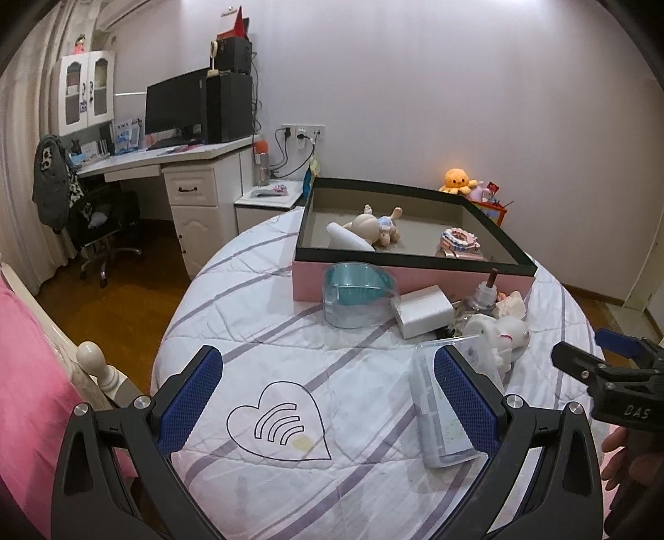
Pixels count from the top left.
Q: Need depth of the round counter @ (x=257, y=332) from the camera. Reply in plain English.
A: Depth: 20.8 cm.
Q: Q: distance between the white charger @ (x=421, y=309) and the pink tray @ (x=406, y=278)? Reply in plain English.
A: It's about 3.4 cm.
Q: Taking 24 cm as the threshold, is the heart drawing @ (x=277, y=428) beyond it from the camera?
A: no
